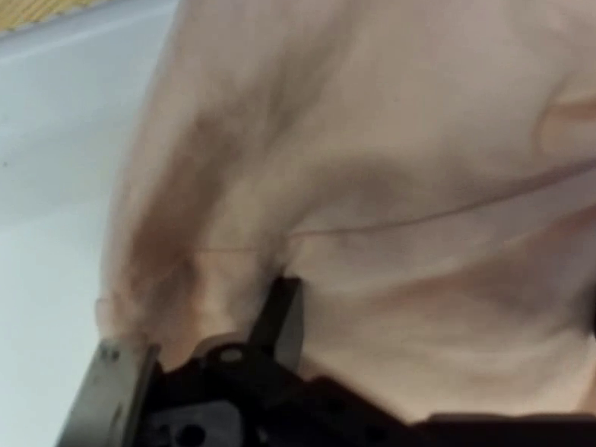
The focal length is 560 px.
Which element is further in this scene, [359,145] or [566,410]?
[566,410]

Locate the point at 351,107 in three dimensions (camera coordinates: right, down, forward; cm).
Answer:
(1.3, -2.8, 13.4)

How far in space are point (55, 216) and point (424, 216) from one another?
96 millimetres

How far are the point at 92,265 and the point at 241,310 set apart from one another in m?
0.043

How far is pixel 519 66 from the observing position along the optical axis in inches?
4.92

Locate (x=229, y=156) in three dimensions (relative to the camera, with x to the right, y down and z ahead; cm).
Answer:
(-1.7, -1.6, 13.9)

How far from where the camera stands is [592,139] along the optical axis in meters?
0.128

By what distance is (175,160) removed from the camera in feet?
0.447

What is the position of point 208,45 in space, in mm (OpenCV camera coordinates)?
(-20, -40, 130)

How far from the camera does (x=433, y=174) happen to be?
13.5cm

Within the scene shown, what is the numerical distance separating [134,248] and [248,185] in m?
0.032

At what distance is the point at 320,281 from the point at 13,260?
0.272ft

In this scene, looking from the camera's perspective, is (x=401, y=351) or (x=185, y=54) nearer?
(x=185, y=54)

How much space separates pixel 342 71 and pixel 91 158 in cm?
6.6

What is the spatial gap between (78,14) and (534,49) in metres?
0.104

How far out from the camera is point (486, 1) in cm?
12.3

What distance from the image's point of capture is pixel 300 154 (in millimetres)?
138

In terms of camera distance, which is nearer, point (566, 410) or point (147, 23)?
point (147, 23)

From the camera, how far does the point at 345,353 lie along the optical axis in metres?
0.154

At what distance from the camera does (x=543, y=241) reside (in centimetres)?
13.9

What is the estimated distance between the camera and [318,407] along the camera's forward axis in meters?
0.089
